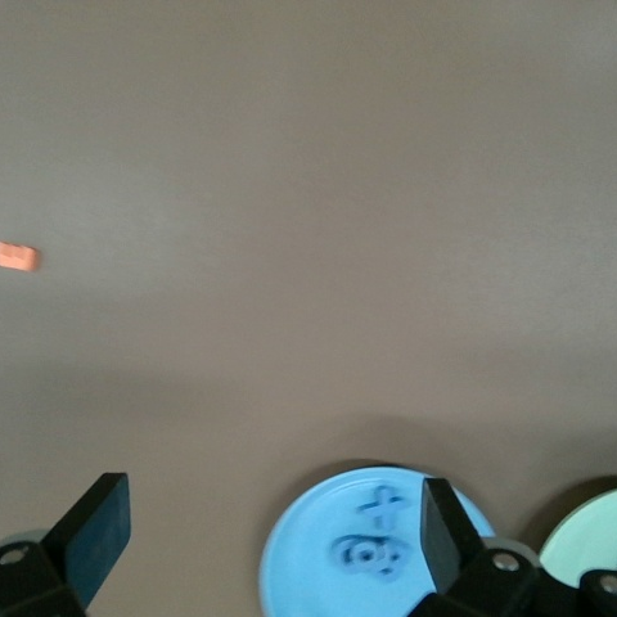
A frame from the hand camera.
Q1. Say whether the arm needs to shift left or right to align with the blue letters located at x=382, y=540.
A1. right

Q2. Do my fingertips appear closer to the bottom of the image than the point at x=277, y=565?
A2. no

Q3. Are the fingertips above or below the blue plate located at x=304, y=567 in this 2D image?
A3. above

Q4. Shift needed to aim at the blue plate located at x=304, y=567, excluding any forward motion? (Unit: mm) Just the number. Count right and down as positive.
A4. 7, 177

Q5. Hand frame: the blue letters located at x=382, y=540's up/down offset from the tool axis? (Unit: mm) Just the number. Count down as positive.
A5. 150

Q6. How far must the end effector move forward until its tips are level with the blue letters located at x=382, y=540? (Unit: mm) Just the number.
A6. 242

